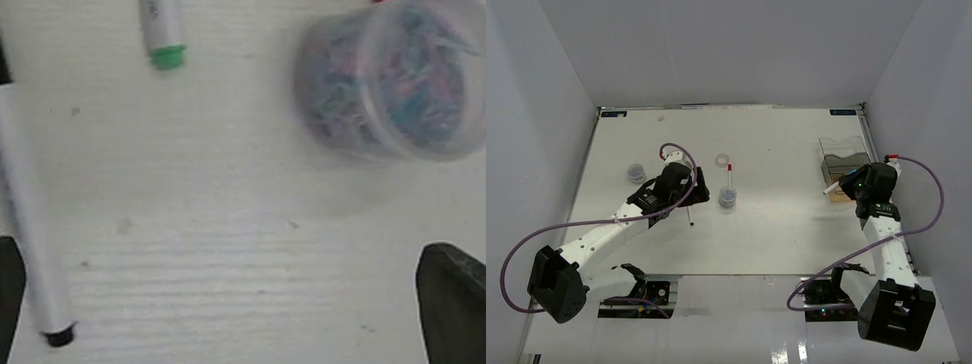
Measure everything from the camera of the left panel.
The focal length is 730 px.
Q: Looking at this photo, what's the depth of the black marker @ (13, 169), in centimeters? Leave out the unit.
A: 24.7
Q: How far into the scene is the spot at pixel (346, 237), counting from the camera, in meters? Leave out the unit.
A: 0.295
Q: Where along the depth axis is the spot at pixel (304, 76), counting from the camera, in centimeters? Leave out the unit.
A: 27.7
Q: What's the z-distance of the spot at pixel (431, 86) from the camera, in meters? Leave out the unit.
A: 0.256
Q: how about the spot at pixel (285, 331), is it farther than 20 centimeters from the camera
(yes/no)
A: Yes.
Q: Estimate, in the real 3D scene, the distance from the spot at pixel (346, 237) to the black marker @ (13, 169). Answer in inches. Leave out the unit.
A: 5.2
